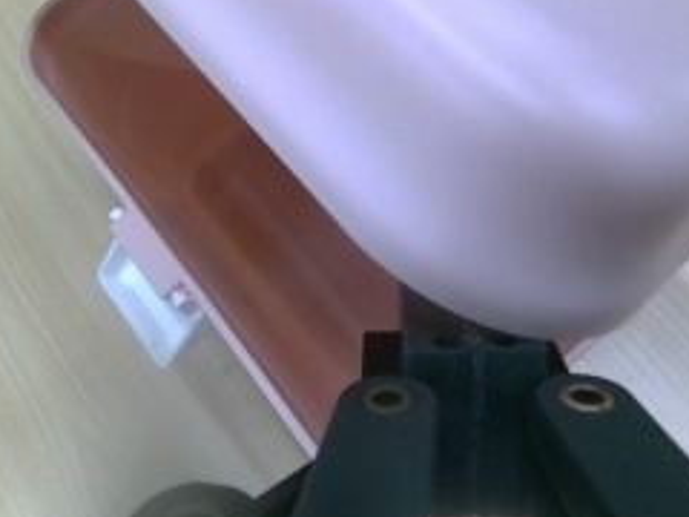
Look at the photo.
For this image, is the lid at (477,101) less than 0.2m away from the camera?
yes
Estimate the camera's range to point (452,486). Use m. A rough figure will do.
0.08m
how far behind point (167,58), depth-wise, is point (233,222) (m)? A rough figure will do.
0.05m
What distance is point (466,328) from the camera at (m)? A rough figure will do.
0.09m
